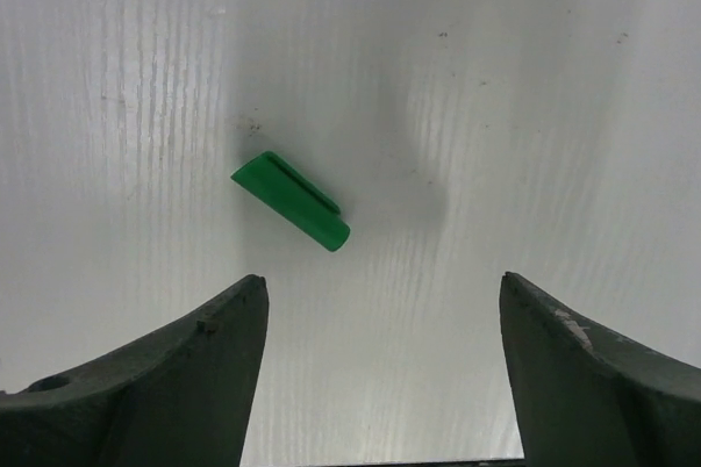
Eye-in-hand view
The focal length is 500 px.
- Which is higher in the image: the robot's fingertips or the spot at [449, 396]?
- The robot's fingertips.
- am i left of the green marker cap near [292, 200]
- No.
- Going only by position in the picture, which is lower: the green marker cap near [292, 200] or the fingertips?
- The fingertips.
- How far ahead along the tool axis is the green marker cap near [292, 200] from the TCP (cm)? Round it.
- Approximately 3 centimetres.
